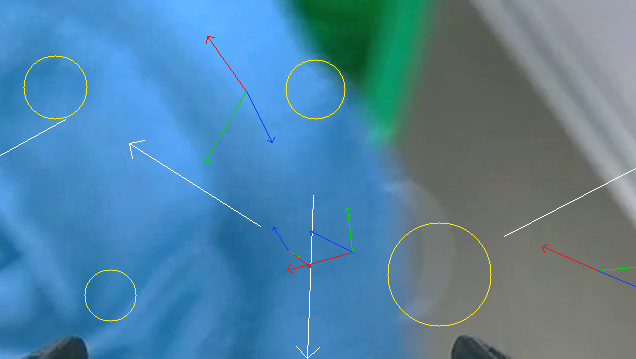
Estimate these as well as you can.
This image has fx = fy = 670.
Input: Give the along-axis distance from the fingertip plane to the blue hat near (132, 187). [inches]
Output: Counting only the direction the gripper points, the blue hat near (132, 187) is ahead of the jaw tips by 2.6 inches.
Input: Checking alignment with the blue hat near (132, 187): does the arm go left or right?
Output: To bring the tool in line with the blue hat near (132, 187), nudge it left.
